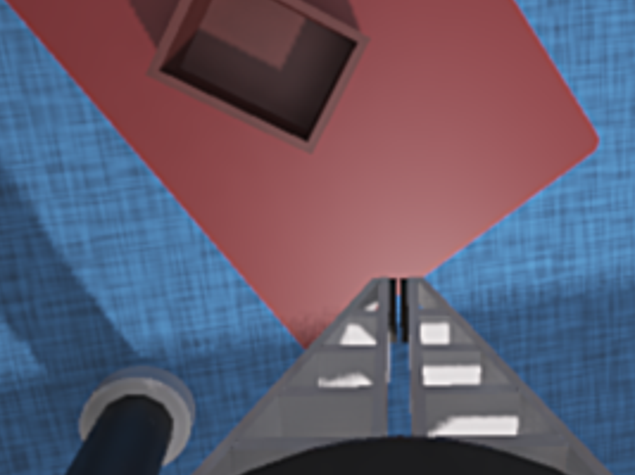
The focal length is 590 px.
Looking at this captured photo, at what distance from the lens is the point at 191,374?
1.857 ft

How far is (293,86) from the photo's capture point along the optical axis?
48.2 centimetres

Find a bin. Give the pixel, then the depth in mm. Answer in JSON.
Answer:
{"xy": [258, 53], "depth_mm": 474}

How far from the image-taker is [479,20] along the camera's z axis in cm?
46.6

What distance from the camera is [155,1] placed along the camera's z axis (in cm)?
46.5

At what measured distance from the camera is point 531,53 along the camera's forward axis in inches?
18.67
